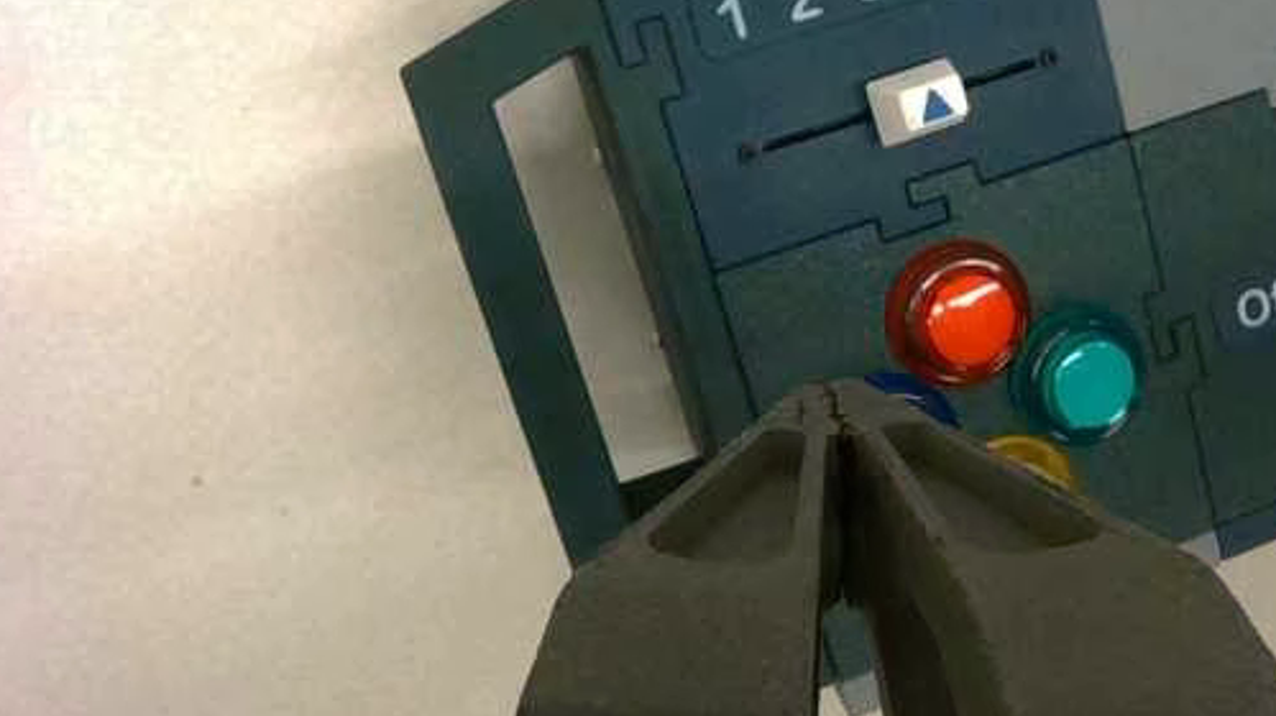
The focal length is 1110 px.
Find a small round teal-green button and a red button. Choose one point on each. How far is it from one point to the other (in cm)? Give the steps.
Small round teal-green button: pixel (1082, 374), depth ≈ 24.3 cm
Red button: pixel (960, 315), depth ≈ 23.6 cm
Difference across the image ≈ 3.1 cm
Depth difference = 24.3 - 23.6 = 0.7 cm
Straight-line distance = √(difference across the image² + depth difference²) = √(3.1² + 0.7²) = 3.2 cm
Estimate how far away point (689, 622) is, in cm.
7.8
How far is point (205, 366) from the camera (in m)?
0.292
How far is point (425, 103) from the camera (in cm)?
21.5
